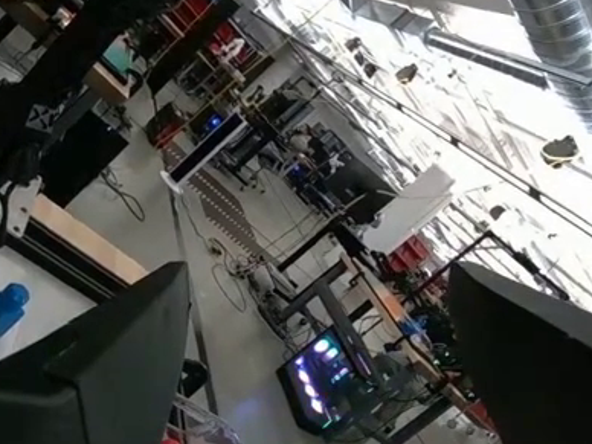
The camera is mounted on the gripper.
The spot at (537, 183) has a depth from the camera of 4.84 m.
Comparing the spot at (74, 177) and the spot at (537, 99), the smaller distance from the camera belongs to the spot at (74, 177).
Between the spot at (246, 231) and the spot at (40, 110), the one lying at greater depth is the spot at (246, 231).
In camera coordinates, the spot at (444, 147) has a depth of 5.35 m.
